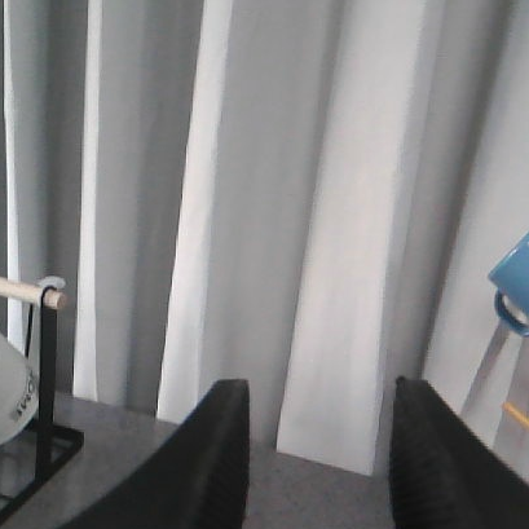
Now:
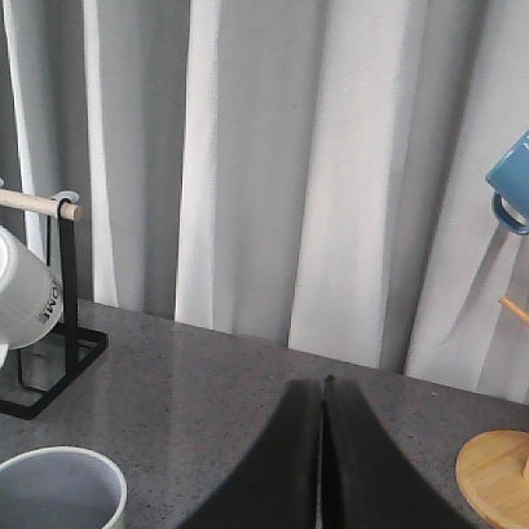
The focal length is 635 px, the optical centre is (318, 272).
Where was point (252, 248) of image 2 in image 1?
[243, 340]
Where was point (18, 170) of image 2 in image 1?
[5, 254]
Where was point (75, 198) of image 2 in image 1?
[61, 285]
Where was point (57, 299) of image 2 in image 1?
[32, 394]
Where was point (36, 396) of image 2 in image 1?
[2, 503]
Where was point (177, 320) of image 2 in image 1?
[159, 417]
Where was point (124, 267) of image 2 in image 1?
[107, 356]
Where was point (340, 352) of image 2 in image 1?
[332, 454]
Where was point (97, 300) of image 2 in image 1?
[76, 394]
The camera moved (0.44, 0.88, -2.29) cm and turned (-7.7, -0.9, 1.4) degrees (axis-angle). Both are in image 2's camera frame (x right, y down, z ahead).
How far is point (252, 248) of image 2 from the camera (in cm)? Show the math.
Same point in image 1: (243, 340)
Lens distortion: small
With the camera's turn undone = (243, 340) rotated by (7.7, 0.9, -1.4) degrees = (254, 256)
Parallax in y = 256 - 248 = 8 px, too small to triangulate
Depth by eye ~ 70.0 cm
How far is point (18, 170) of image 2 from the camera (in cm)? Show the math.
Same point in image 1: (5, 254)
Lens distortion: small
With the camera's turn undone = (5, 254) rotated by (7.7, 0.9, -1.4) degrees = (12, 176)
Parallax in x = 12 - 18 = -6 px, too small to triangulate
Depth by eye ~ 71.6 cm
